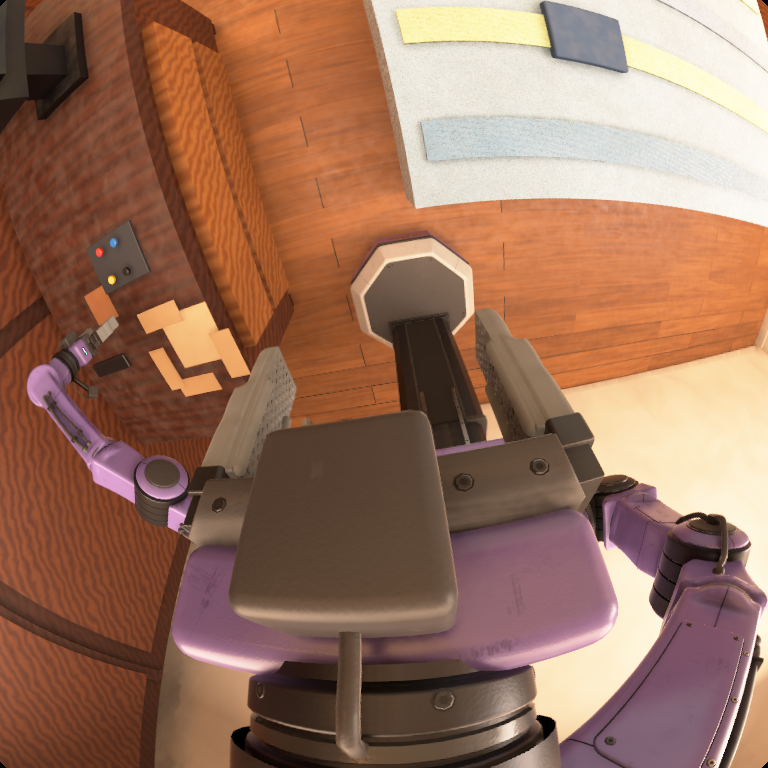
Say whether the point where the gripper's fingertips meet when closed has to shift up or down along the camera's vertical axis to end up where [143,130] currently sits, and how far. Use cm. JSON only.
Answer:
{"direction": "up", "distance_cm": 50.7}

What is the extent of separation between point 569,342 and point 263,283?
5.323 ft

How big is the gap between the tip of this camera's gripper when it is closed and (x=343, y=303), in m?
1.40

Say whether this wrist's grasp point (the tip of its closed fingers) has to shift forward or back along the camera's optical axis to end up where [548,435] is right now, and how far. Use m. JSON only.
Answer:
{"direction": "back", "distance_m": 0.086}

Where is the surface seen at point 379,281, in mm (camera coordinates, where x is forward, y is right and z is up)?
(1178, -17, 385)

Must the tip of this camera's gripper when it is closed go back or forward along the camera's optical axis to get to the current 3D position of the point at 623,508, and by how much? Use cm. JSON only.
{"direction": "forward", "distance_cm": 17.6}

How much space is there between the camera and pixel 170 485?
15.10 inches

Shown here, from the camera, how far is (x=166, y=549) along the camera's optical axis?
40.50 inches

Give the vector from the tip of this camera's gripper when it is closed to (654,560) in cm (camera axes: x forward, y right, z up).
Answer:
(6.5, 28.8, -20.3)

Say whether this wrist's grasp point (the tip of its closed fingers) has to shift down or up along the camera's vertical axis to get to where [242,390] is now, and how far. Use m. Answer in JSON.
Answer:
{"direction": "down", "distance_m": 0.019}

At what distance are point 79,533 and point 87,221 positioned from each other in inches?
36.72

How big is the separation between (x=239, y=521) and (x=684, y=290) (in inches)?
97.46

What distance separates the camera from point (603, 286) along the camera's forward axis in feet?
4.70

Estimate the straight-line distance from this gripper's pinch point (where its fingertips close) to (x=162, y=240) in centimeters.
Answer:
69.9

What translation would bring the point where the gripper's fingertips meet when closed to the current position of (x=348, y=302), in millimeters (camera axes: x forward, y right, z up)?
(1336, -165, 368)

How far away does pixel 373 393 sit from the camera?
1854mm

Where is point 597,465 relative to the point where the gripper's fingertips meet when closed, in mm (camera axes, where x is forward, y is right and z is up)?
(-86, 59, -38)

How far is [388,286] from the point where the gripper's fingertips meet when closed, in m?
1.09

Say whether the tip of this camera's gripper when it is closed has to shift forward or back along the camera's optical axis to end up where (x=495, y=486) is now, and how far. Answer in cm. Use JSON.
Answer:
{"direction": "back", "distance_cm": 9.3}

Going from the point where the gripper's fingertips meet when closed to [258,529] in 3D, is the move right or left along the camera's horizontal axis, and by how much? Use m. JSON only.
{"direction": "left", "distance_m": 0.016}
